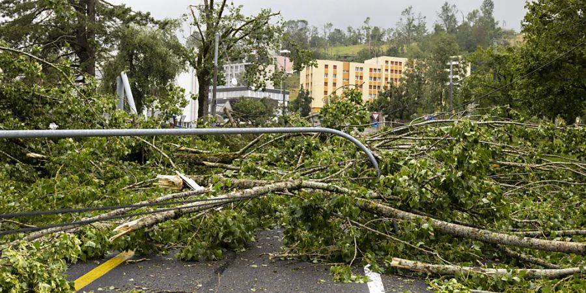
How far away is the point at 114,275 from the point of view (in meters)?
5.15

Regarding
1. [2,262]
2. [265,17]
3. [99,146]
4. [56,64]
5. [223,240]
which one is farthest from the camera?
[265,17]

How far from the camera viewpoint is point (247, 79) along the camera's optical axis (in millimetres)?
31547

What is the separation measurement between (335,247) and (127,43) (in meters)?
27.9

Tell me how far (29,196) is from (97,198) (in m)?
0.71

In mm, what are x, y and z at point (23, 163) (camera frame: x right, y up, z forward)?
(-3588, -229, 8391)

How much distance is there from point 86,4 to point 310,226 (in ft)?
84.7

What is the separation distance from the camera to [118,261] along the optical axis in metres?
5.71

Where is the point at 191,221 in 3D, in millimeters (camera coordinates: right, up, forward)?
(-978, -720, 6098)

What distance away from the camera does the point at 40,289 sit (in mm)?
3627

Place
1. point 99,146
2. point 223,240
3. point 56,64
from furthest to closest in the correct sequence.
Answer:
point 56,64 → point 99,146 → point 223,240

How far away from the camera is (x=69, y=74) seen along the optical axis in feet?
32.5

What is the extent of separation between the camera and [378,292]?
4781mm

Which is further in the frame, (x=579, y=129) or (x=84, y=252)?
(x=579, y=129)

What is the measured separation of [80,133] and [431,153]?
15.7ft

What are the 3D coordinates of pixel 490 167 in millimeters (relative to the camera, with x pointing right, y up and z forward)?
(1921, -206, 6137)

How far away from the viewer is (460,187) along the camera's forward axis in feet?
19.1

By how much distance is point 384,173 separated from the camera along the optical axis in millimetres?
6777

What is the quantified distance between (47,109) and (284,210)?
445 centimetres

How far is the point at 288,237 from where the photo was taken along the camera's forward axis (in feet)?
20.5

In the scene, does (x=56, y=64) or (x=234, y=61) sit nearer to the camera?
(x=56, y=64)

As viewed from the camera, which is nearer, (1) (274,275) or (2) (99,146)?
(1) (274,275)

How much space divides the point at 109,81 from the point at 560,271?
3030 centimetres
